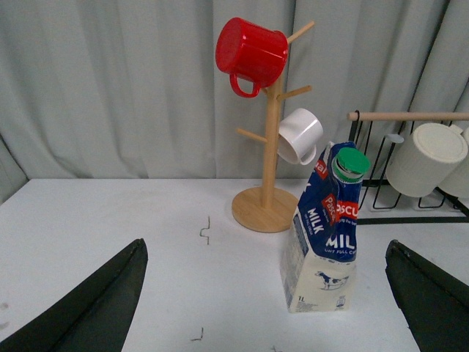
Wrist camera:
[request] How far is the cup located at (251, 51) from where the picture was taken?
Options: 8.4 inches | 5.2 inches | 13.7 inches
[reply] 13.7 inches
[request] Give me the width of the cup located at (251, 51), please.
Options: 2.4 inches | 5.3 inches | 8.0 inches | 3.6 inches
[reply] 3.6 inches
